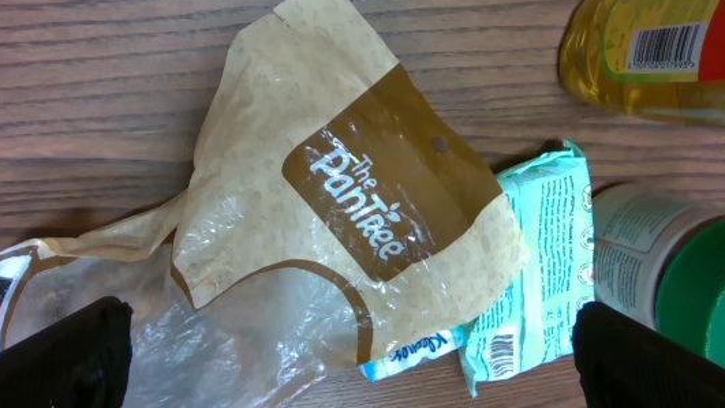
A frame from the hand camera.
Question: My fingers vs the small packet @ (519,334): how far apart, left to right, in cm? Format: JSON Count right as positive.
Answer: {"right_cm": 7.6}

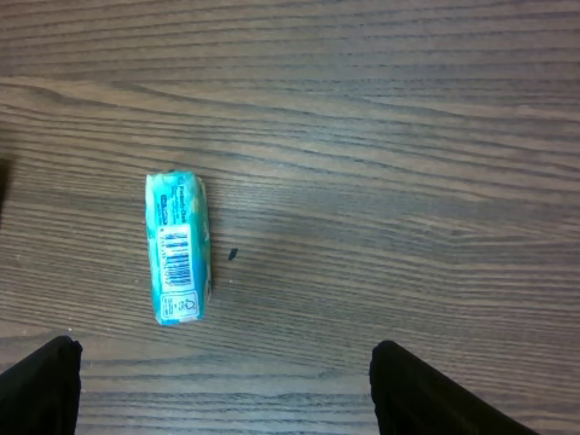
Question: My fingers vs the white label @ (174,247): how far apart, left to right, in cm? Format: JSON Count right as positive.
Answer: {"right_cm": -3.0}

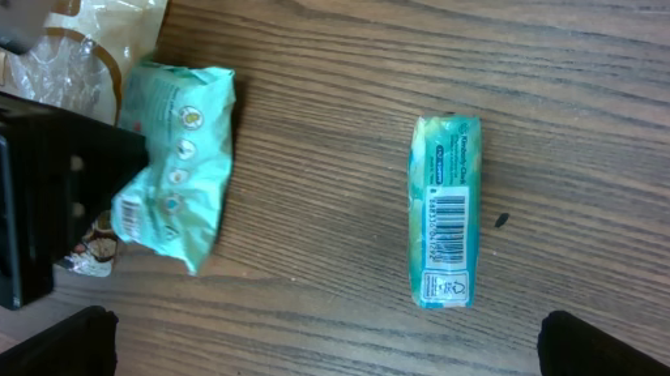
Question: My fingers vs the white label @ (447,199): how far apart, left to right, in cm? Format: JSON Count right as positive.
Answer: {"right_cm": 4.1}

